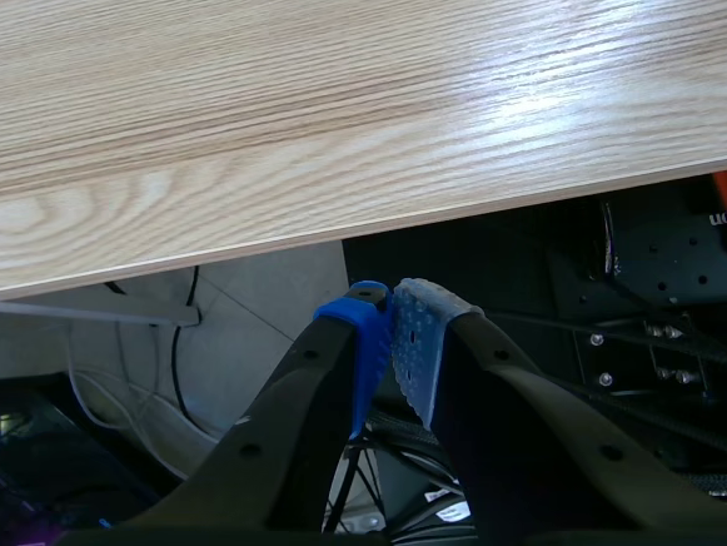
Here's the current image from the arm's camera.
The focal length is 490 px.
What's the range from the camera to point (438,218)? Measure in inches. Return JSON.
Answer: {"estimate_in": 7.1}
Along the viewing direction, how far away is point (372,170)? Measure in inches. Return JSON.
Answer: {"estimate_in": 7.0}
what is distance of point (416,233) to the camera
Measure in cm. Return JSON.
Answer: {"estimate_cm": 40.0}
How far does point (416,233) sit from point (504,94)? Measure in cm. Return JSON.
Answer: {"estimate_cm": 22.4}
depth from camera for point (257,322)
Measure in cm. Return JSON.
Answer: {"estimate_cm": 92.5}
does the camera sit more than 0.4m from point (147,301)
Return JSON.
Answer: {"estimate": true}
